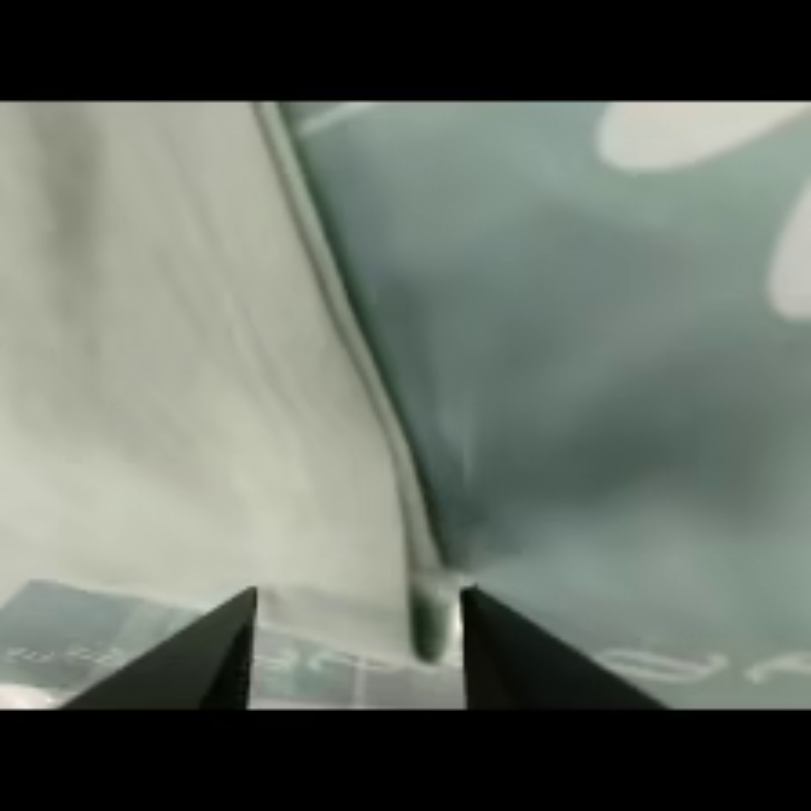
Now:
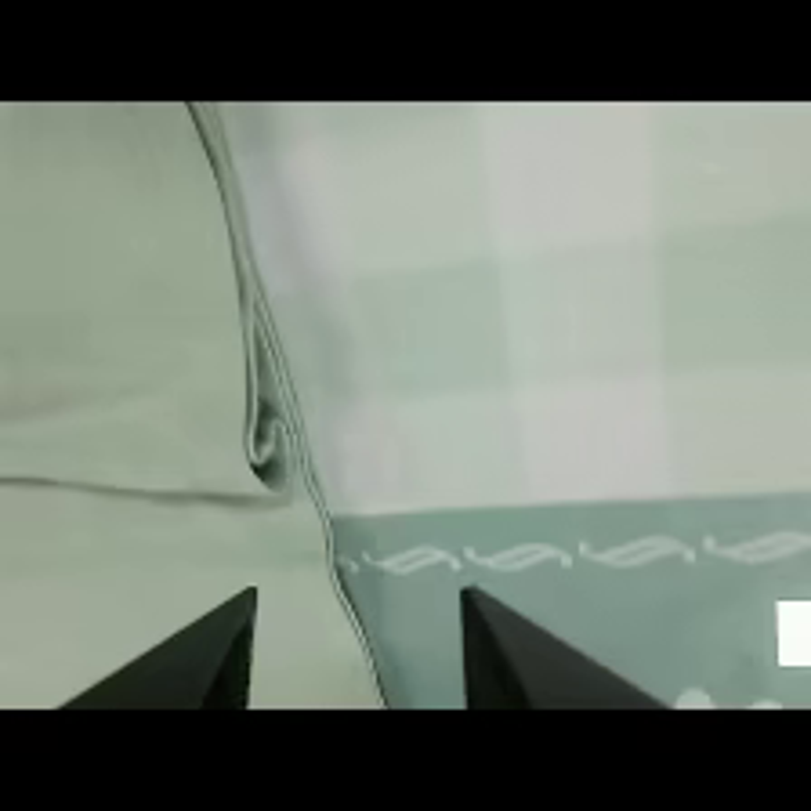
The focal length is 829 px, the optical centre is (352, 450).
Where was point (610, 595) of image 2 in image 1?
out of view
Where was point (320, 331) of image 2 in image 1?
out of view
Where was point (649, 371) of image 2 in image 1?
out of view
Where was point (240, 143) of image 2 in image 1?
out of view
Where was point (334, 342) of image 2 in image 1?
out of view
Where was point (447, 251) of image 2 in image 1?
out of view
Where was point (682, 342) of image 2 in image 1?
out of view
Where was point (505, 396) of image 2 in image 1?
out of view
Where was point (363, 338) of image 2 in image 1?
out of view
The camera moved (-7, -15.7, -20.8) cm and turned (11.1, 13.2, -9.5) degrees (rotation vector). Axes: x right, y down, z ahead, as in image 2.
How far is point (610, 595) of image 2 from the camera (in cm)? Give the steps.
In image 1: out of view, so can't triangulate
Depth by eye ≈ 30.5 cm
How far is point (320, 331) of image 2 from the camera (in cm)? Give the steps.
In image 1: out of view, so can't triangulate
Depth by eye ≈ 28.7 cm
